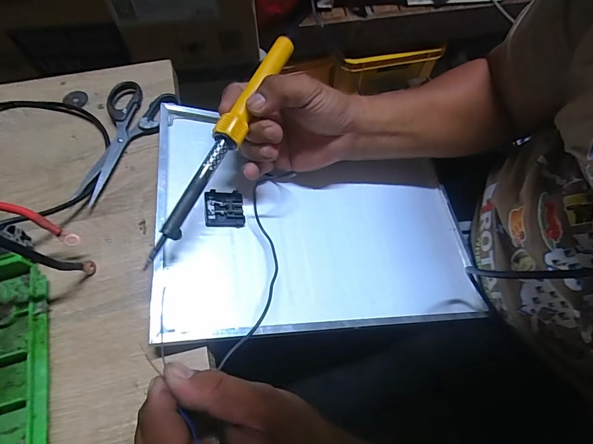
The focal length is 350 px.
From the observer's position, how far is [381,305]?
34.1cm

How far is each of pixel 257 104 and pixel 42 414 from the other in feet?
0.906

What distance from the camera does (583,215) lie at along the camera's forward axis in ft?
0.958

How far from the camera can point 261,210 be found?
0.342 metres

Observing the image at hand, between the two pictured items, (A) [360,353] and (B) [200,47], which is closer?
(A) [360,353]

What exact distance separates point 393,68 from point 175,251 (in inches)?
42.56

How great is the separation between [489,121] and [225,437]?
0.397 metres

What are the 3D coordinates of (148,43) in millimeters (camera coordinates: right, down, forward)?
(-228, -276, 535)

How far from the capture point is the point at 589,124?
0.258m

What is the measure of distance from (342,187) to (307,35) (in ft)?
2.508

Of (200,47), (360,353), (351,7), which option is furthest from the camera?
(351,7)

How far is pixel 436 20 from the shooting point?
1.007 m

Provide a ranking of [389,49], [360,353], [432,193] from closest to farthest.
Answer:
[360,353] → [432,193] → [389,49]

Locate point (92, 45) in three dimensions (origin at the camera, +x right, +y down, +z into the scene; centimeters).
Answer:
(-31.6, -27.4, 53.6)

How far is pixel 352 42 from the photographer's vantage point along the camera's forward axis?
3.391 ft

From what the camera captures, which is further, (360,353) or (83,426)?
(360,353)

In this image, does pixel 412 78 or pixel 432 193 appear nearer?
pixel 432 193

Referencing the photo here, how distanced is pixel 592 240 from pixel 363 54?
3.144ft

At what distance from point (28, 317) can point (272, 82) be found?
26.5 centimetres

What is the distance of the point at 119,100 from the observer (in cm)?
37.7

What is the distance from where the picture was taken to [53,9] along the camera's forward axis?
48.3cm

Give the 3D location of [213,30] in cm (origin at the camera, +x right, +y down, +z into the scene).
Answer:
(-12.9, -30.0, 53.9)

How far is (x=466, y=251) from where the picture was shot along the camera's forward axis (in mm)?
426
